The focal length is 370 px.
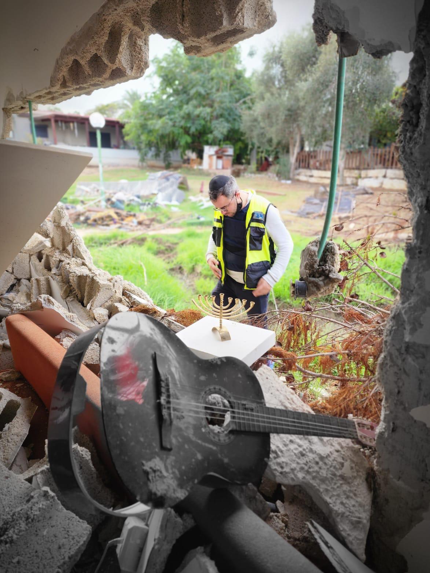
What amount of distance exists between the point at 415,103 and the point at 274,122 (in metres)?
14.1

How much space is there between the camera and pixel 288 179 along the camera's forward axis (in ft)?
53.6

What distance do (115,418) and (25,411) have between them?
4.72 ft

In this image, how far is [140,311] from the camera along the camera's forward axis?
10.7 feet

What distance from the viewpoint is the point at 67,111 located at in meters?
19.5

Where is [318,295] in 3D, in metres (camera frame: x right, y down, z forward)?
(0.57, 0.05, 2.01)

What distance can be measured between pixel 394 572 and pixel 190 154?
19.0 metres

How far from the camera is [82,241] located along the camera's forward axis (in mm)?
4517

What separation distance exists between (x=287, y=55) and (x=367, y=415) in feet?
48.1

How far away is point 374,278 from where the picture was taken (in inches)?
293

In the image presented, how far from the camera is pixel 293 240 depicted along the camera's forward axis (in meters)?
9.06

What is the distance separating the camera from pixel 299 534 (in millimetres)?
1555

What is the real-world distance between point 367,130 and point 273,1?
11.9m

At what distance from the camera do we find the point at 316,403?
2.08 m

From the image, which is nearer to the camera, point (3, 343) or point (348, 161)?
point (3, 343)

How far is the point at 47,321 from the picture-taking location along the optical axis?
2877 mm

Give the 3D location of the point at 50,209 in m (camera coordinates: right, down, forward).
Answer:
(-1.35, -0.63, 2.99)

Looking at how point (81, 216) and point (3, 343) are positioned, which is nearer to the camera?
point (3, 343)

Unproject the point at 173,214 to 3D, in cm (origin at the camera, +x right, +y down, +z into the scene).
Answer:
(-145, -254, 1283)

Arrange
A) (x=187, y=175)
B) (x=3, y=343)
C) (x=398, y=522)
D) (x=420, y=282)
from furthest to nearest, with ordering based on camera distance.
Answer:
1. (x=187, y=175)
2. (x=3, y=343)
3. (x=398, y=522)
4. (x=420, y=282)

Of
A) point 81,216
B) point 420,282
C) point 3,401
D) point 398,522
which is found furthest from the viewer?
point 81,216

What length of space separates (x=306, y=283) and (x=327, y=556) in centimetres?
119
